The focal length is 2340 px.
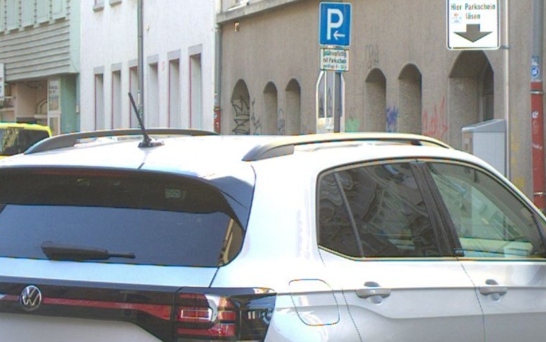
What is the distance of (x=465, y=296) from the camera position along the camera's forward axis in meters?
8.80

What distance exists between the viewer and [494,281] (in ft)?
29.5

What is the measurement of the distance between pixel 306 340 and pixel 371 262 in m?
0.61

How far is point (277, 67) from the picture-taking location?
36.1 metres

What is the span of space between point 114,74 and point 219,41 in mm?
12139

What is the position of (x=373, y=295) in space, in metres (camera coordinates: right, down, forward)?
(0.35, 0.44, 8.28)

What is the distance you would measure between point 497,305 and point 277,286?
1.33 meters

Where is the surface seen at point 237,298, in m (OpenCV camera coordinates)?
(-0.12, 0.42, 7.77)

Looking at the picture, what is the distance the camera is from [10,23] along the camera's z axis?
211 ft

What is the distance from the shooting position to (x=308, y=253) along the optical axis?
8104 millimetres

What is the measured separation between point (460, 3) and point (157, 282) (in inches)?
699

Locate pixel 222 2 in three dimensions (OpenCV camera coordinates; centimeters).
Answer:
(-88, -292, 4074)

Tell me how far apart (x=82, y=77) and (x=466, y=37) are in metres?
34.5

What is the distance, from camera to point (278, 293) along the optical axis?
25.9ft

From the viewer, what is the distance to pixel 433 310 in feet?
28.1

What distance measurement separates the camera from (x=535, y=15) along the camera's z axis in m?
22.6

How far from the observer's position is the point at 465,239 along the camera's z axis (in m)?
8.80

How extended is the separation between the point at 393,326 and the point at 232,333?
1044 mm
